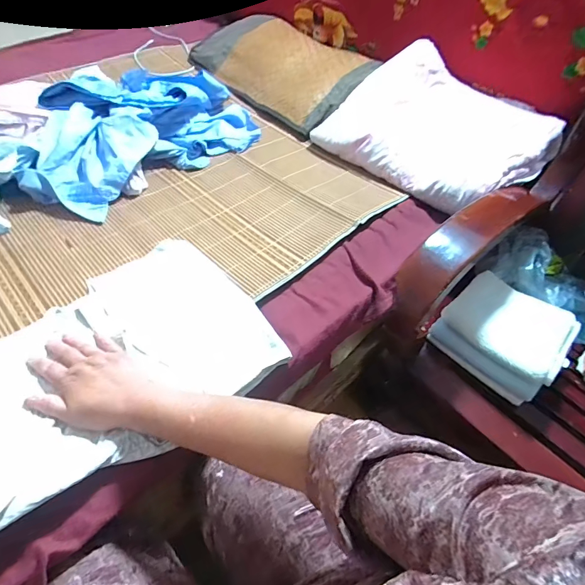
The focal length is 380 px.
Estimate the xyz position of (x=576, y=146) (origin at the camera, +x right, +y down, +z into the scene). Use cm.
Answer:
(59.9, -30.8, 79.5)

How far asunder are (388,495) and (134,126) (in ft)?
2.609

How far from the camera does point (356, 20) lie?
106.6cm

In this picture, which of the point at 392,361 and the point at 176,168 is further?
the point at 176,168

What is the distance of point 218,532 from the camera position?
0.469m

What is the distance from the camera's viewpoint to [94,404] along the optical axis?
420mm

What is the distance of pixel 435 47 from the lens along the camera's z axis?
2.996 feet

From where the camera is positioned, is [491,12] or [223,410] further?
[491,12]

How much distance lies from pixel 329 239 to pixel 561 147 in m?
0.596

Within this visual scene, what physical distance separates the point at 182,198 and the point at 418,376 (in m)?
0.579

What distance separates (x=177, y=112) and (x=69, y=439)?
0.746 metres

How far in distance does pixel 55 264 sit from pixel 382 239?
568mm

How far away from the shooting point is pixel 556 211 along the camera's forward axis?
855 mm

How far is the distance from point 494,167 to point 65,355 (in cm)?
80.3

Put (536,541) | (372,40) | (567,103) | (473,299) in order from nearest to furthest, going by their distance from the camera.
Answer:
(536,541) < (473,299) < (567,103) < (372,40)

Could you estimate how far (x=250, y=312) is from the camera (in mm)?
573

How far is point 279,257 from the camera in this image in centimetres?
65.2

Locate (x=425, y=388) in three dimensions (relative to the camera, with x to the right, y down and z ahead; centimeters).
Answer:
(23.9, 17.4, 68.0)

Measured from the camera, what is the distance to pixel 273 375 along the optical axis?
53.9 centimetres

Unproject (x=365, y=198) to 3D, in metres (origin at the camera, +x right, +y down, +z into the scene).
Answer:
(0.148, -0.189, 0.761)

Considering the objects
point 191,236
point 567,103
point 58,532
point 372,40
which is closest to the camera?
point 58,532

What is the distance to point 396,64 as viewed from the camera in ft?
3.006

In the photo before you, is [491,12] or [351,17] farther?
[351,17]
